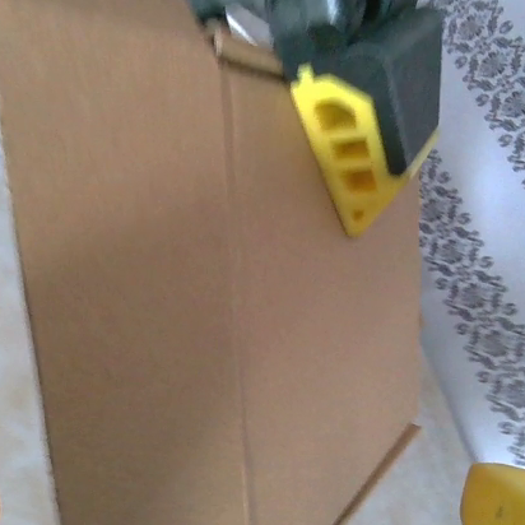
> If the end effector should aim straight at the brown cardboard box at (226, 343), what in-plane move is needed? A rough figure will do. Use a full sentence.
Relative to where the gripper currently aims, the brown cardboard box lies 1 mm to the left and 13 mm up.
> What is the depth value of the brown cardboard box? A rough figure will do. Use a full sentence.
Seen from the camera, the brown cardboard box lies at a depth of 117 mm.
